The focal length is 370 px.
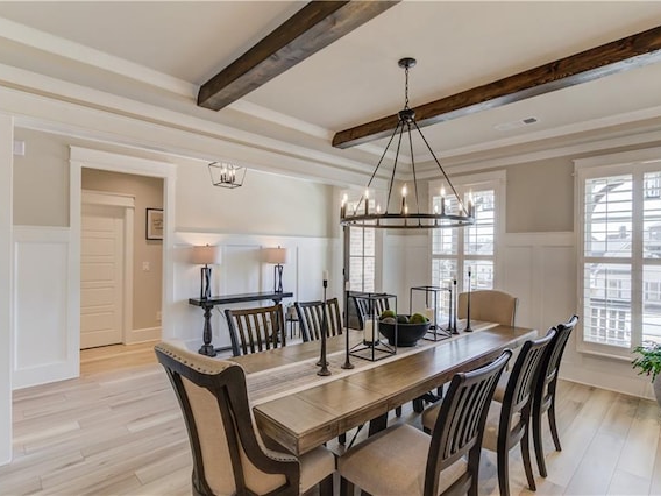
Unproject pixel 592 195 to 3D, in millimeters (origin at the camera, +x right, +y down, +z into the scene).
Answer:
(2745, -554, 3826)

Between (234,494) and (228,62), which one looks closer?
(234,494)

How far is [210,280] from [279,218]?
4.99 feet

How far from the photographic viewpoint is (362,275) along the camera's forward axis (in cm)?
656

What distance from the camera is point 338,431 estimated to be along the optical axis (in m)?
1.52

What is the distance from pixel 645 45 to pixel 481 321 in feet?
7.87

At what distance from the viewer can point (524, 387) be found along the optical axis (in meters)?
2.08

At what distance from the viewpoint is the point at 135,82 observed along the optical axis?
2621 millimetres

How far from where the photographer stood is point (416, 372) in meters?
2.08

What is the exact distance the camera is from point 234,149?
3.56m

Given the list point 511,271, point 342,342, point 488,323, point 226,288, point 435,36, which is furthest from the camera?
point 226,288

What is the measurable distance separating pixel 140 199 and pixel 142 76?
3.48 m

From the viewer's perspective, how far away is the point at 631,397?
11.6ft

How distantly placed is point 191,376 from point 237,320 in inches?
51.9

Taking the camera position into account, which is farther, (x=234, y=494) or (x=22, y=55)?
(x=22, y=55)

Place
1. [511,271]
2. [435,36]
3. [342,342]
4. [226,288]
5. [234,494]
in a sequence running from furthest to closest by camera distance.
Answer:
[226,288] > [511,271] > [342,342] > [435,36] > [234,494]

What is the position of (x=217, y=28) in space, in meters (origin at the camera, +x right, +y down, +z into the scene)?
(-0.65, -1.25, 2.15)

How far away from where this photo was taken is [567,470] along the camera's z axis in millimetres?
2394

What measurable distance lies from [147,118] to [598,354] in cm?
478

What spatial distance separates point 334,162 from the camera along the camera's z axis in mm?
4457

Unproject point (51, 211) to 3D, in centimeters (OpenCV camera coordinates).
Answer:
(-298, -39, 408)

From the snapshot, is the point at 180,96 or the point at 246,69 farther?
the point at 180,96

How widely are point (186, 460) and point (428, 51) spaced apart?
315 cm
